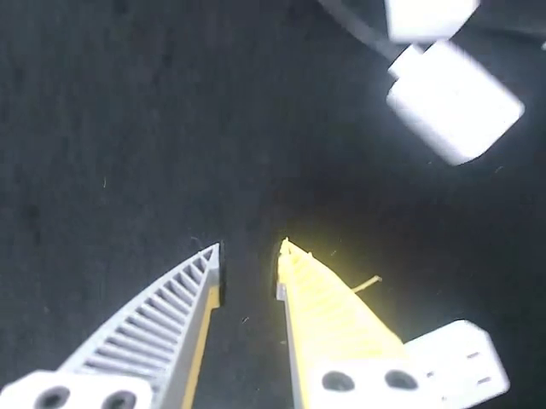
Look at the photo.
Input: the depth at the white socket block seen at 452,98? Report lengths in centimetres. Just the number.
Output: 17.1
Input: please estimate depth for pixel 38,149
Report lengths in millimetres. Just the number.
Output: 193
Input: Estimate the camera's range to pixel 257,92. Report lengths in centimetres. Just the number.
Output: 19.2
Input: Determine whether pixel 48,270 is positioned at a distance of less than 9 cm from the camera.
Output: nope
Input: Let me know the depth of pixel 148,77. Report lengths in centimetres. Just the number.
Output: 19.4
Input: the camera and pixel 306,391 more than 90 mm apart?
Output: nope
